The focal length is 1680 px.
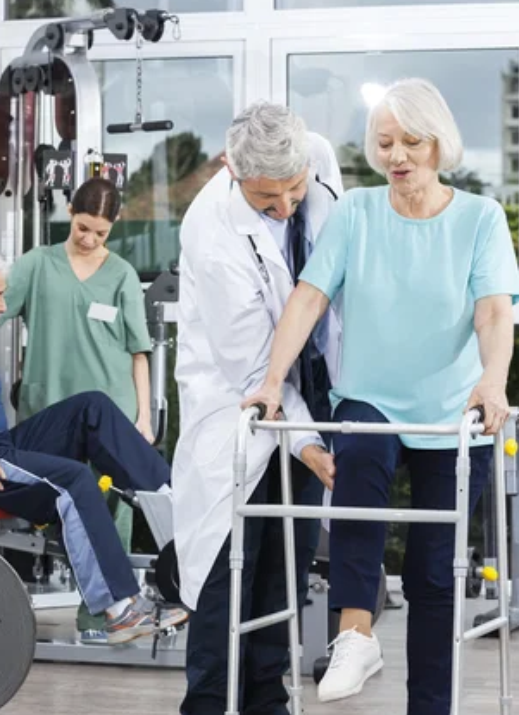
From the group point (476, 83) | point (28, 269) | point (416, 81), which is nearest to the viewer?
point (416, 81)

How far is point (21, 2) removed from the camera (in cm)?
709

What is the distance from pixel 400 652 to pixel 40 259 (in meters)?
1.73

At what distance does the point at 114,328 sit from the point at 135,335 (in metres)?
0.07

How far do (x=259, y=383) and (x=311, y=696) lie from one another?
4.34 ft

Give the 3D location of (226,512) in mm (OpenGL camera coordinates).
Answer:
(-68, -320, -3468)

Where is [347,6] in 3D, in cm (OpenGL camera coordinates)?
(36, 142, -682)

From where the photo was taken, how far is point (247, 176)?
11.0ft

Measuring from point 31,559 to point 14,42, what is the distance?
8.22ft

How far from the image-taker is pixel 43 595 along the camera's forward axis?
19.8 ft

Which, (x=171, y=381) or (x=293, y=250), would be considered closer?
(x=293, y=250)

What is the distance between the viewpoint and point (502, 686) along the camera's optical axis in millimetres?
3413

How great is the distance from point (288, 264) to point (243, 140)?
0.32 metres

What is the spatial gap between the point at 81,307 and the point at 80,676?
130 centimetres

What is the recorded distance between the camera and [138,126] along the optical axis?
612 centimetres

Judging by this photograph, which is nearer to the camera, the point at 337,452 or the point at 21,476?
the point at 337,452

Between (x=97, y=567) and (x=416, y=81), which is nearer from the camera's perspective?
(x=416, y=81)

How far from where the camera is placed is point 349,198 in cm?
342

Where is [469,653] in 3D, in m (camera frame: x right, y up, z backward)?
(0.65, -0.92, -5.22)

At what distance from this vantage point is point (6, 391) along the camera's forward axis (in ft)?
19.5

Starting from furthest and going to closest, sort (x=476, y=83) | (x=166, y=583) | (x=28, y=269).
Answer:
(x=476, y=83) → (x=28, y=269) → (x=166, y=583)

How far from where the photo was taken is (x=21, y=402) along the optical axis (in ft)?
18.4

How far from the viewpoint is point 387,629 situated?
5.69 m
